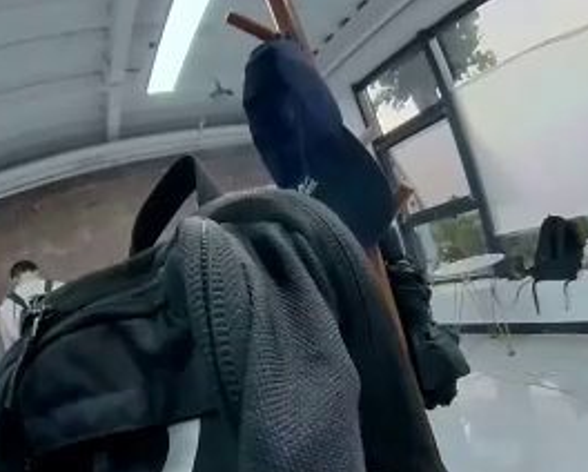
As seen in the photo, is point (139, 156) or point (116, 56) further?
point (139, 156)

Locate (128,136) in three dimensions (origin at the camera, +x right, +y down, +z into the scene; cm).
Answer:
(-159.8, -99.8, 318.6)

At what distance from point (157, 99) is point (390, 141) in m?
2.140

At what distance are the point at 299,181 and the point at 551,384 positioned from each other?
1.809 metres

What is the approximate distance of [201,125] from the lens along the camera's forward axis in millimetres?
3200

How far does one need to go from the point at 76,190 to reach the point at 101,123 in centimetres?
63.4

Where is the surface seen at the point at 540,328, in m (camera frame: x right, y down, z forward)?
(1.746, 0.588, 1.960)

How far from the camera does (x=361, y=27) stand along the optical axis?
2.642 meters

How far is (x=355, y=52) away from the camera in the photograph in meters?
2.874

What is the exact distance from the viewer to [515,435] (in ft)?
3.571

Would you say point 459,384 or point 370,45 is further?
point 370,45

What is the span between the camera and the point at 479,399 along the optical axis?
1.487 m

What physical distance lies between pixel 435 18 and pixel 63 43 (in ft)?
8.753

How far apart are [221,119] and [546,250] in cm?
335.9

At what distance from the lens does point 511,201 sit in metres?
2.285

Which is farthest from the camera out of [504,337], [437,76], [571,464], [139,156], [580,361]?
[139,156]

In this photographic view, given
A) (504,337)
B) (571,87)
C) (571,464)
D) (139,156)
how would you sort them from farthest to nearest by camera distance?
(139,156) > (504,337) > (571,87) > (571,464)

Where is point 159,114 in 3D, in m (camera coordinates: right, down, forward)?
(-1.279, -1.184, 3.175)

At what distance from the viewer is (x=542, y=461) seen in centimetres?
87.1

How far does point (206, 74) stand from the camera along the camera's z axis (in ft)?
9.427

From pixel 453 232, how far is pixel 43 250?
141.33 inches

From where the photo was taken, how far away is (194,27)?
6.062 feet

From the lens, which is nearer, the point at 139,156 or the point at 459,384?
the point at 459,384
